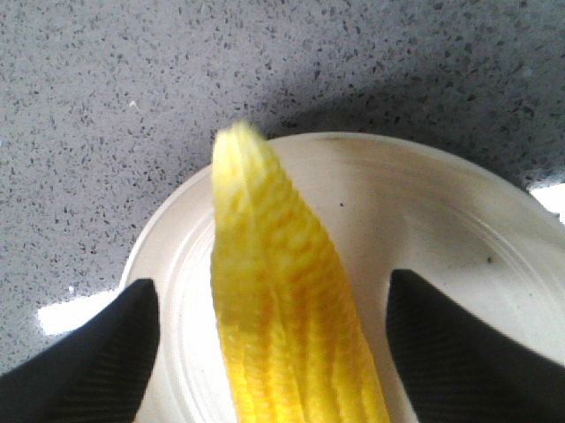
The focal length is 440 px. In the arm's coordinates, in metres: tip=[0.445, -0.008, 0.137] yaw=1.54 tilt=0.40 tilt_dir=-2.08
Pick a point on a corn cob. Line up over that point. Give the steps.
Corn cob: at (282, 308)
Where the gripper would land: (282, 291)
Offset right in the image ≈ 0.000 m
Offset up in the image ≈ -0.005 m
Image right, in the arm's axes = (cos(yaw), sin(yaw)) = (cos(1.54), sin(1.54)) = (0.031, 1.000)
Image up, in the arm's axes = (-sin(yaw), cos(yaw)) = (-1.000, 0.031)
Move = offset right · image right + offset up · image up = 0.000 · (0.031, 1.000) + (-0.005) · (-1.000, 0.031) = (0.005, 0.000) m
Goal = tip + move = (0.445, -0.008) + (0.005, 0.000) = (0.450, -0.008) m
Length of the move = √(0.005² + 0.000²) = 0.005 m
Already lined up (within 0.02 m)? 0.005 < 0.02, so yes
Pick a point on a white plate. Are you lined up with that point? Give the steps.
White plate: at (424, 194)
Where the gripper would land: (282, 291)
Offset right in the image ≈ 0.036 m
Offset up in the image ≈ 0.023 m
Image right, in the arm's axes = (cos(yaw), sin(yaw)) = (cos(1.54), sin(1.54)) = (0.031, 1.000)
Image up, in the arm's axes = (-sin(yaw), cos(yaw)) = (-1.000, 0.031)
Move = offset right · image right + offset up · image up = 0.036 · (0.031, 1.000) + 0.023 · (-1.000, 0.031) = (-0.022, 0.037) m
Goal = tip + move = (0.445, -0.008) + (-0.022, 0.037) = (0.423, 0.029) m
Length of the move = √((-0.022)² + 0.037²) = 0.043 m
Lined up (within 0.02 m)? 0.043 ≥ 0.02, so no
